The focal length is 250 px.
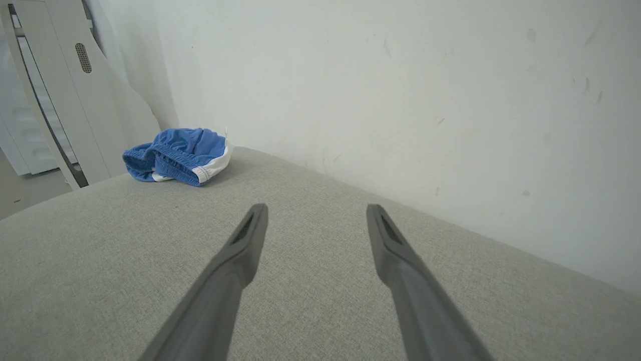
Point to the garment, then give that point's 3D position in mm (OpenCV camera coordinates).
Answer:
(178,155), at (-223, -39, 391)

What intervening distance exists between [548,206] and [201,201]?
51.8 cm

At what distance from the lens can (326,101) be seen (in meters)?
0.543

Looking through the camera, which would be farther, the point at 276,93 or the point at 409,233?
the point at 276,93

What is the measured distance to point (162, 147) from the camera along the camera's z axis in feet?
1.287

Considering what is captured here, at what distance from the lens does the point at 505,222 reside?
0.408 metres

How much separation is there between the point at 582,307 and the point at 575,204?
0.171 m

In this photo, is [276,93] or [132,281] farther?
[276,93]

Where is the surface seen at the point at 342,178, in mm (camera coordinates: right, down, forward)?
(58, -5, 593)

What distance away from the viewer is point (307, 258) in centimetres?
26.4

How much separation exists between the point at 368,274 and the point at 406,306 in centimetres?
19.6

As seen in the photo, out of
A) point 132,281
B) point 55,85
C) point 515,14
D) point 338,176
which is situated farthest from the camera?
point 55,85

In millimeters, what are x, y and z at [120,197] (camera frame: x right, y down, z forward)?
(-301, 26, 371)

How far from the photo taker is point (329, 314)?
0.688 ft

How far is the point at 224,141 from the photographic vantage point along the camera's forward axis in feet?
1.458

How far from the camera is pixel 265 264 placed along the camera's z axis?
25.3 centimetres

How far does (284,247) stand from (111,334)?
0.533 ft

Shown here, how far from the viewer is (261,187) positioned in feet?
1.333
